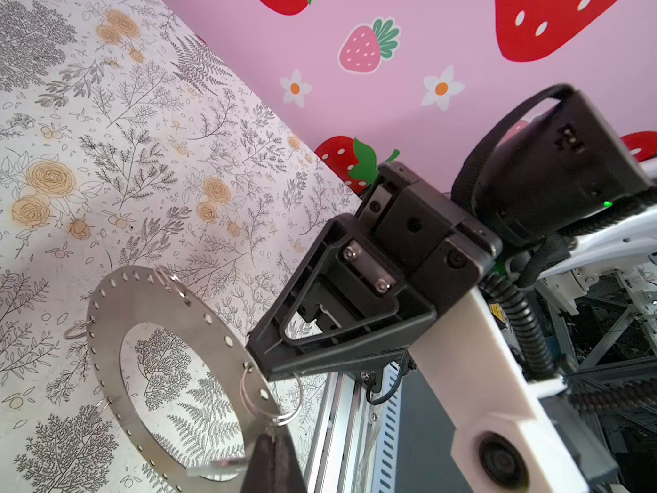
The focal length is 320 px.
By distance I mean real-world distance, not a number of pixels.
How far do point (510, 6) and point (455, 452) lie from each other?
571 millimetres

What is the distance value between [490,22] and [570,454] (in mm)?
558

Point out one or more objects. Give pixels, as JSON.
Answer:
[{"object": "keyring", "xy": [173, 316]}]

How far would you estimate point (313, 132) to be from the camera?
66.9 centimetres

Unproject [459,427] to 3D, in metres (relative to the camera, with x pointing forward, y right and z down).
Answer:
(0.150, 0.057, 0.077)

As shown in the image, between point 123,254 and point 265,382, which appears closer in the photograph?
point 265,382

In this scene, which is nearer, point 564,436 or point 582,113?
point 564,436

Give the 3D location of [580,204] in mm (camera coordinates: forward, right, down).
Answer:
(180, 120, -18)

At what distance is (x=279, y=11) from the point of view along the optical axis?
1.807ft

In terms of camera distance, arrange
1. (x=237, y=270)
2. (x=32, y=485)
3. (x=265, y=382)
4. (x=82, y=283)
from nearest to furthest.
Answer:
(x=265, y=382) < (x=32, y=485) < (x=82, y=283) < (x=237, y=270)

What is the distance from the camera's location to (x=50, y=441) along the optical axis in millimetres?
190

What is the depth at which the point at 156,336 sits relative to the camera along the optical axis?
274mm

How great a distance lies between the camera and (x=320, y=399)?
37.9 centimetres

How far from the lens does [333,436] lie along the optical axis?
0.369 m

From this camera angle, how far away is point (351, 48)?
57.0 centimetres

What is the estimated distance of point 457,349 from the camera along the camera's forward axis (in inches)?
6.40

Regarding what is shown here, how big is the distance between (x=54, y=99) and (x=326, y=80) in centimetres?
43.4

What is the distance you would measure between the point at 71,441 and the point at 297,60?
611 mm
